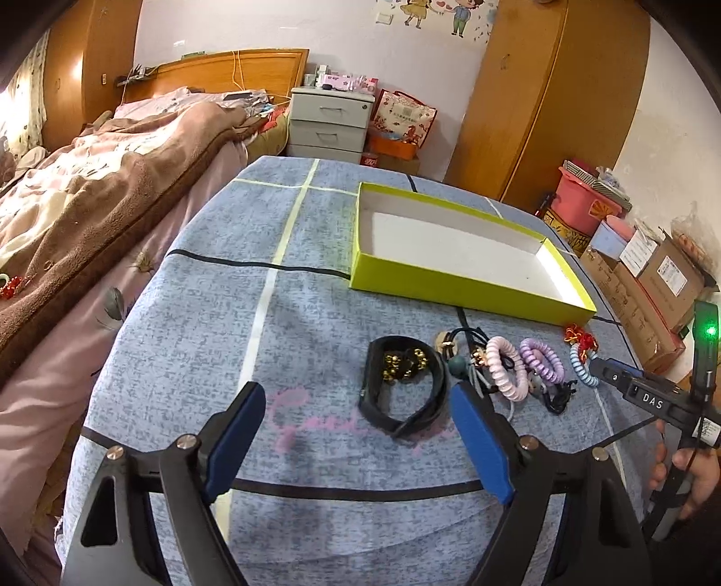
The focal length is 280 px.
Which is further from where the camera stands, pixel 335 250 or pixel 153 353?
pixel 335 250

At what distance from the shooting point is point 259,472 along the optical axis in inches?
4.47

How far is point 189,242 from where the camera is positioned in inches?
8.26

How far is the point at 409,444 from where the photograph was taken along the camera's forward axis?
0.139m

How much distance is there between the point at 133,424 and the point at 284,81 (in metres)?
1.767

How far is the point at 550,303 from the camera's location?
212 millimetres

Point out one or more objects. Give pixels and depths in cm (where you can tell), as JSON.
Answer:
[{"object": "purple coil", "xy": [534, 356], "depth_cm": 18.1}, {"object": "light blue coil", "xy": [581, 367], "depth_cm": 19.6}, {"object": "brown blanket", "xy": [90, 203]}, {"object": "red cord", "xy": [581, 338]}, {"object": "empty yellow-green box", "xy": [468, 288], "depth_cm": 20.5}, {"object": "black band", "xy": [401, 421]}]

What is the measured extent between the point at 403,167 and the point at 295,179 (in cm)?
138.1

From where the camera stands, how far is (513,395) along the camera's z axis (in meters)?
0.156

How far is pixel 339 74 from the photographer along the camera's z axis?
3.987 feet

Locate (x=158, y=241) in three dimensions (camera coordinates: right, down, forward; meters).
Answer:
(-0.363, -0.125, 0.403)

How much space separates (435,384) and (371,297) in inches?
3.31

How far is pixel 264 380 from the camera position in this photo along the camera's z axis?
148 mm

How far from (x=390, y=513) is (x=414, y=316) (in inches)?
5.47

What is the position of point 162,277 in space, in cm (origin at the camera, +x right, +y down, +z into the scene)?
(-14.9, -2.5, 17.5)

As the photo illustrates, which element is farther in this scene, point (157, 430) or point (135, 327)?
point (135, 327)

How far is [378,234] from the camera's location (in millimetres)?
276

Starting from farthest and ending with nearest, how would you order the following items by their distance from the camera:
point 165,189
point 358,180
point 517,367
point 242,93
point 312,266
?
point 242,93
point 165,189
point 358,180
point 312,266
point 517,367
